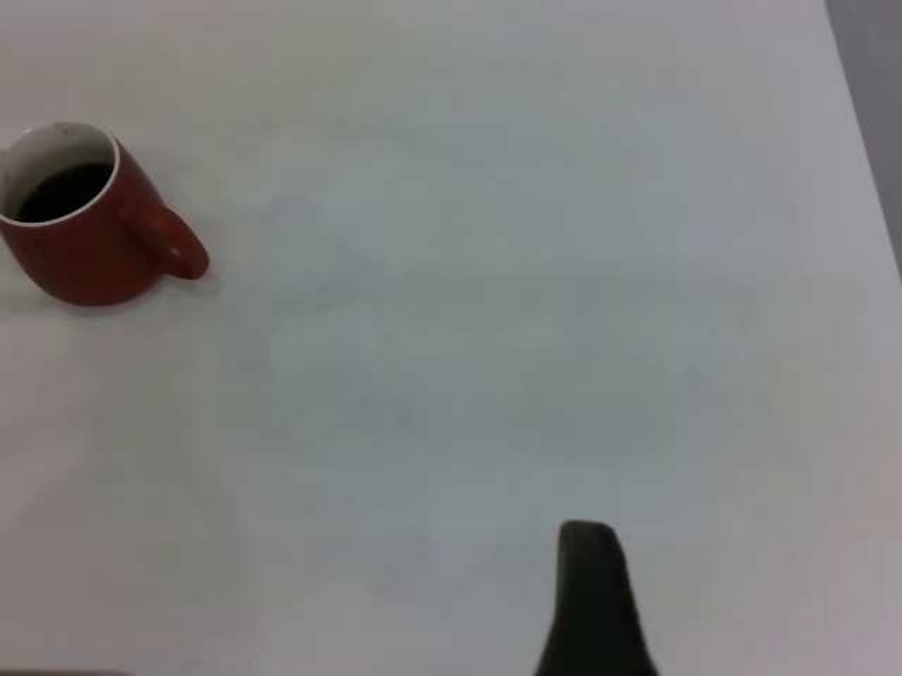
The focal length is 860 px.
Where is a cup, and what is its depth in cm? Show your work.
Position in the image: (104, 252)
Edges: (27, 273), (145, 177)
Size in pixels = √((145 − 27)² + (273 − 177)²) = 152 px
Real size ≈ 9.7 cm
Depth = focal length × real size ÷ size in pixels = 860 × 9.7 ÷ 152 = 54.9 cm
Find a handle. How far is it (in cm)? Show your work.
Position in the image: (164, 231)
Edges: (145, 206), (198, 276)
Size in pixels = √((198 − 145)² + (276 − 206)²) = 88 px
Real size ≈ 5.6 cm
Depth = focal length × real size ÷ size in pixels = 860 × 5.6 ÷ 88 = 54.7 cm
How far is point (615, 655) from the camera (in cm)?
9.4
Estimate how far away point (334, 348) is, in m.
0.548
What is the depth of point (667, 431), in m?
0.516
